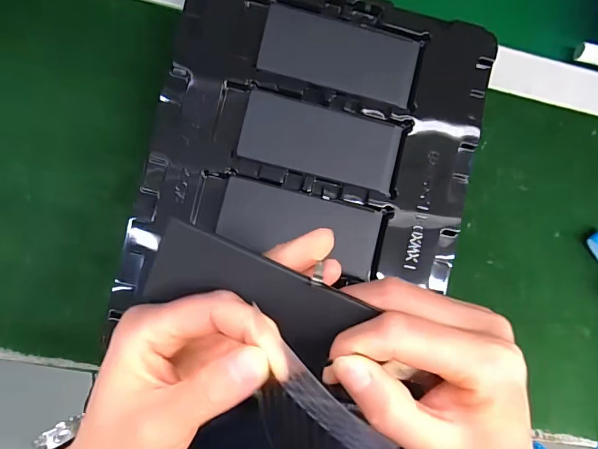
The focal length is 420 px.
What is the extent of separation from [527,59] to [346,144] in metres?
0.22

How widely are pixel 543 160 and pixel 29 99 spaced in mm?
440

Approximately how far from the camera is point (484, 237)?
37.7cm

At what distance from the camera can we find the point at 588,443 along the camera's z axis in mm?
388

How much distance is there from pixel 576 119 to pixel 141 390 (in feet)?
1.40

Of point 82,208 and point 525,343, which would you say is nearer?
point 82,208

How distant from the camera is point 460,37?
12.07 inches

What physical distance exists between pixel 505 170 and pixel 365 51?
0.17 meters

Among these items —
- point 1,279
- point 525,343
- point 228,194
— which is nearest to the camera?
point 228,194

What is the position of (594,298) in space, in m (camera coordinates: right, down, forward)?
(0.267, 0.067, 0.393)

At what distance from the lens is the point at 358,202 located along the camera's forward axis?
0.30 m

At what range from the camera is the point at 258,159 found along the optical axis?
0.941 ft

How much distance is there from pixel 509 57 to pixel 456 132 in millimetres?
150

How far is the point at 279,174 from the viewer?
29.0cm

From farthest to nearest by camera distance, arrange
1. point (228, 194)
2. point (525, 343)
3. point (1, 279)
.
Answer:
point (525, 343) > point (1, 279) > point (228, 194)

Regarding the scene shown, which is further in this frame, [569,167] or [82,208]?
[569,167]

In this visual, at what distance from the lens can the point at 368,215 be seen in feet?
0.97

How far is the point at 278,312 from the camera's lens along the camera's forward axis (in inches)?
7.59

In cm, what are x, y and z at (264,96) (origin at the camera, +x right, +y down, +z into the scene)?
(-2.4, -8.7, 29.1)

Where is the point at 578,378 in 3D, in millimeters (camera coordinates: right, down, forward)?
(249, 138, 385)

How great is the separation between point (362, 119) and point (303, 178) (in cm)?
5.9

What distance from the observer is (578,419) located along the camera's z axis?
1.270ft

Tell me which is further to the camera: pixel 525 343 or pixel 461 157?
pixel 525 343
